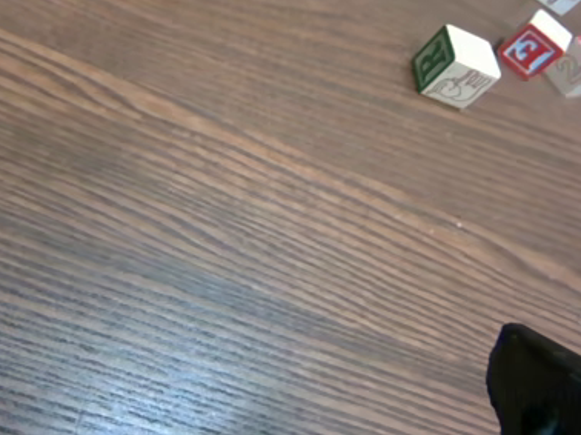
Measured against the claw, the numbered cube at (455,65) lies right.
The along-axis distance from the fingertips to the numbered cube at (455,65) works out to 189mm.
